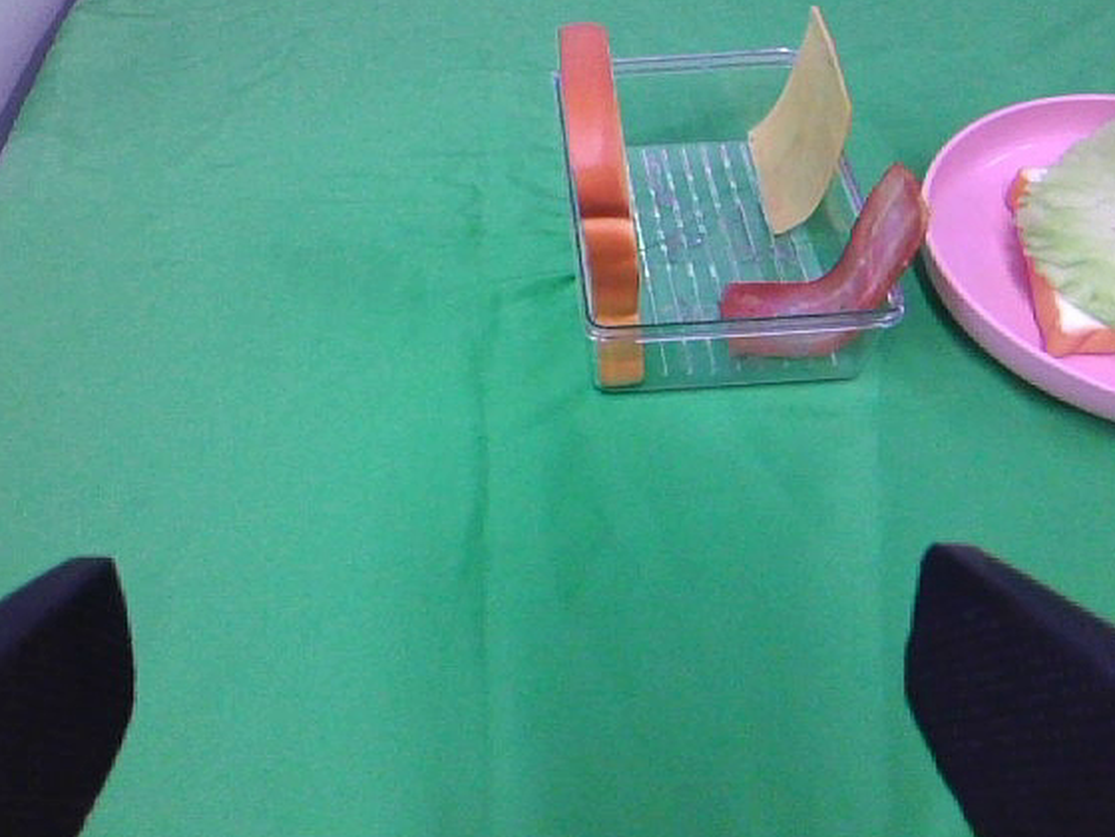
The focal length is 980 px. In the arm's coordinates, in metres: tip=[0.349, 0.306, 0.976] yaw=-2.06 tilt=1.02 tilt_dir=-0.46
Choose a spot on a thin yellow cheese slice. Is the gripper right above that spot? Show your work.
Thin yellow cheese slice: at (797, 140)
Spot straight below the gripper: below the picture
Error right in the picture: about 0.136 m
Error up in the picture: about 0.341 m
Picture right, in the arm's axes = (cos(yaw), sin(yaw)) = (cos(-2.06), sin(-2.06)) = (-0.470, -0.883)
Picture up, in the arm's axes = (-sin(yaw), cos(yaw)) = (0.883, -0.470)
Move = error right * picture right + error up * picture up = 0.136 * (-0.470, -0.883) + 0.341 * (0.883, -0.470) = (0.237, -0.280) m
New position = tip + move = (0.349, 0.306) + (0.237, -0.280) = (0.586, 0.026) m
Length of the move = sqrt(0.237^2 + (-0.280)^2) = 0.367 m
Lined up (within 0.02 m)? 0.367 >= 0.02, so no
